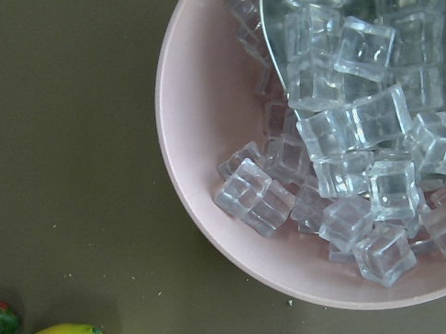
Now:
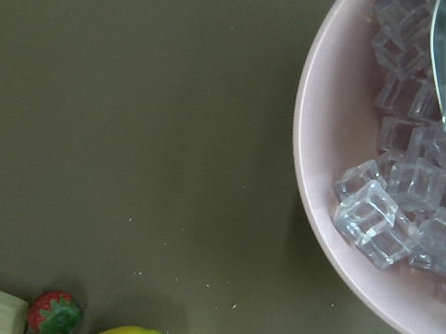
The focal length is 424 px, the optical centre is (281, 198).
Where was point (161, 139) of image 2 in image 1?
[73, 147]
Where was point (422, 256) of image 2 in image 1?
[306, 221]
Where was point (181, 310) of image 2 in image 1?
[111, 304]
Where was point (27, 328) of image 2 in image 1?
out of view
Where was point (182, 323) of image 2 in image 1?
[114, 316]
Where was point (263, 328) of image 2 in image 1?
[189, 310]
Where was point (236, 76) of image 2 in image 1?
[134, 81]
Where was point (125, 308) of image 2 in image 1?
[60, 310]
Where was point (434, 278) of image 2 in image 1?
[321, 240]
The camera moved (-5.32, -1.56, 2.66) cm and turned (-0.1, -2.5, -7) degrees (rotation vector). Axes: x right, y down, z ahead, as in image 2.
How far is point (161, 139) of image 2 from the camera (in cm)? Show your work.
Match in image 1: (73, 147)
Lens distortion: small
With the camera's turn undone = (73, 147) rotated by (0.1, 2.5, 7) degrees = (103, 124)
Disparity in x = 103 - 161 = -58 px
Pixels from centre = 103 - 281 = -178 px
Depth = (focal length * move right - pixels from centre * move ahead) / disparity = (424 * (-5.32) - (-178) * 2.66) / (-58) = (-2255.68 - (-473.48)) / (-58) = -1782.2 / (-58) = 30.7 cm
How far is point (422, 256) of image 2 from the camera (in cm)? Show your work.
Match in image 1: (306, 221)
Lens distortion: small
With the camera's turn undone = (306, 221) rotated by (0.1, 2.5, 7) degrees = (322, 224)
Disparity in x = 322 - 422 = -100 px
Pixels from centre = 322 - 281 = 41 px
Depth = (focal length * move right - pixels from centre * move ahead) / disparity = (424 * (-5.32) - 41 * 2.66) / (-100) = (-2255.68 - 109.06) / (-100) = -2364.74 / (-100) = 23.6 cm
